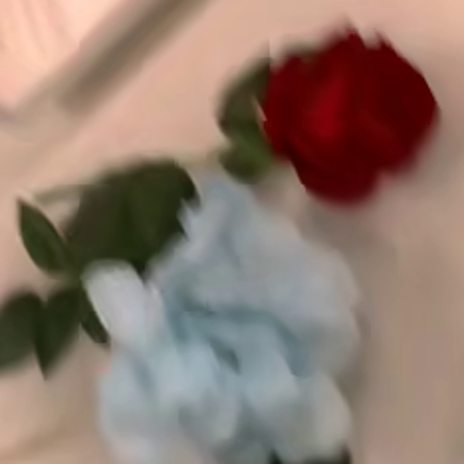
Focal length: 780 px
Operator: To drop the rose at (342, 116) out of the shot soonest, which way should the camera pan, left or right?
Robot: Left.
Operator: With columns numbered from the left edge, is the column shift that would bring the rose at (342, 116) to the centre negative or positive?
Robot: Negative.
